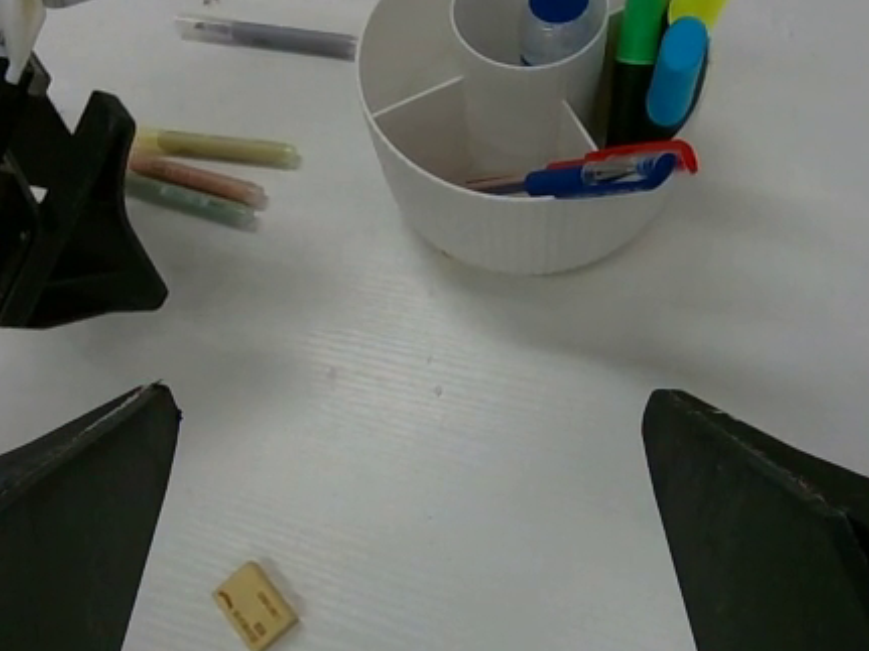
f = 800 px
Along where the gripper points, the separation between its tips and the pen at (206, 31) is 35.5 cm.
The TCP must translate sideways to align with the beige eraser, by 6.5 cm left.
To reach the pen at (206, 31), the hand has to go left.
